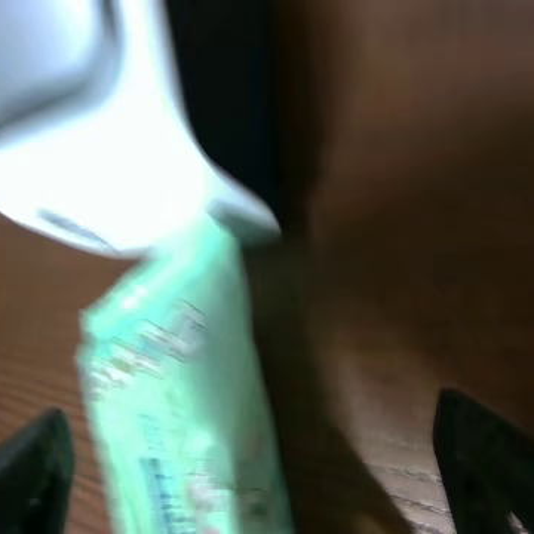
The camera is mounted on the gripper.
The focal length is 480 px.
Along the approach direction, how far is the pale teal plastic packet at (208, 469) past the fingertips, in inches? ~0.4 in
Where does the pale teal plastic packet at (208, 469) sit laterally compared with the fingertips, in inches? Left: 0.3 in
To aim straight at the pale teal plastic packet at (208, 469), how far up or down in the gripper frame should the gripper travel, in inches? Down: 0.7 in
